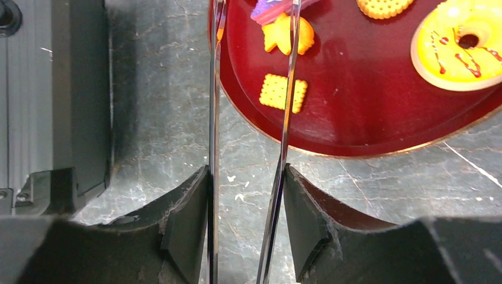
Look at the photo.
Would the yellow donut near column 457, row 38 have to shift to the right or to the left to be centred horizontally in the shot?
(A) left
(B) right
A
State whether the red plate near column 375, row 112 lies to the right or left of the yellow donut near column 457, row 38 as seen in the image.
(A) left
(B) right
A
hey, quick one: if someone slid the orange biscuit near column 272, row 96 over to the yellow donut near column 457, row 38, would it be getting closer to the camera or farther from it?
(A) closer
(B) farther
A
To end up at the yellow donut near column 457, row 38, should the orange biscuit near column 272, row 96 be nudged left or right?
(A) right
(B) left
A
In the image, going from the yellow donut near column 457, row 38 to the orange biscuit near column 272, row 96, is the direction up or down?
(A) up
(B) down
B
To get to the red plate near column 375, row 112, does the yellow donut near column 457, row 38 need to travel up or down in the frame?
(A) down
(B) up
A
